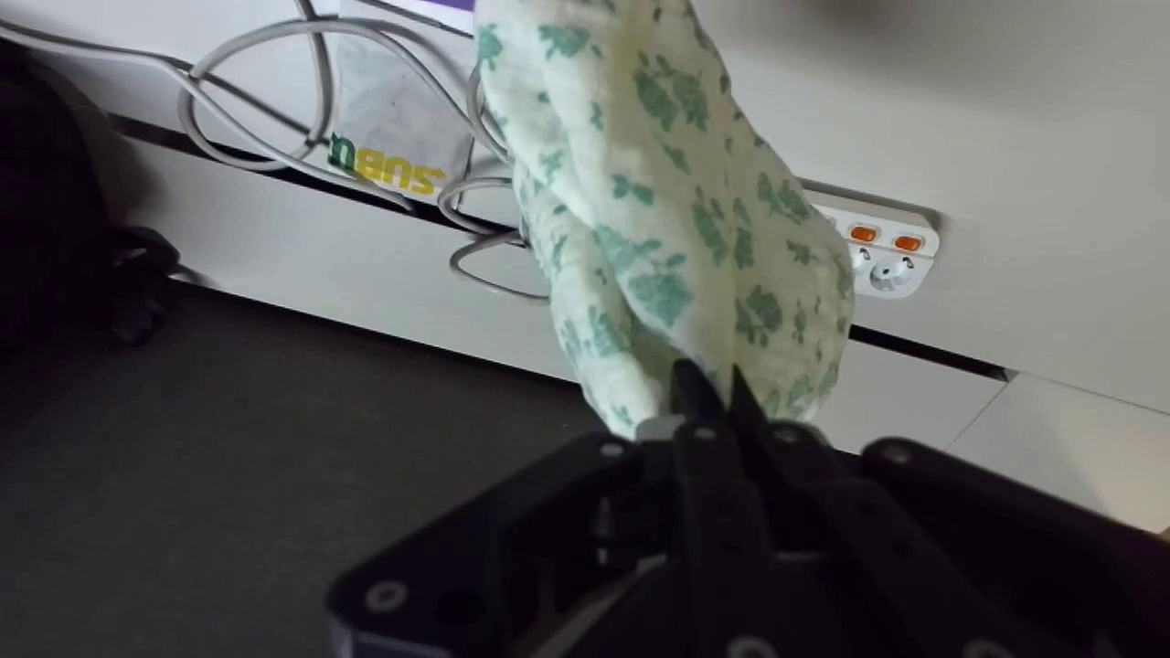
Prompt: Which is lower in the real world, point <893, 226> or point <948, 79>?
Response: Point <948, 79> is lower.

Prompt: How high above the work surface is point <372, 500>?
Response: Its height is 196 millimeters.

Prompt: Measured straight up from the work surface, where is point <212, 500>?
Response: Its height is 226 millimeters.

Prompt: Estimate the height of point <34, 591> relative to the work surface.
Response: It's 323 millimeters up.

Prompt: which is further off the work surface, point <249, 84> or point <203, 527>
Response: It's point <203, 527>.

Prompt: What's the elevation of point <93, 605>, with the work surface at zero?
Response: Its height is 325 millimeters.

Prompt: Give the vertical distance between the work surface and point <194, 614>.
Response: Its height is 320 millimeters.

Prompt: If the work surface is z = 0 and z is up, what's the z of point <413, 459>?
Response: Its height is 142 millimeters.

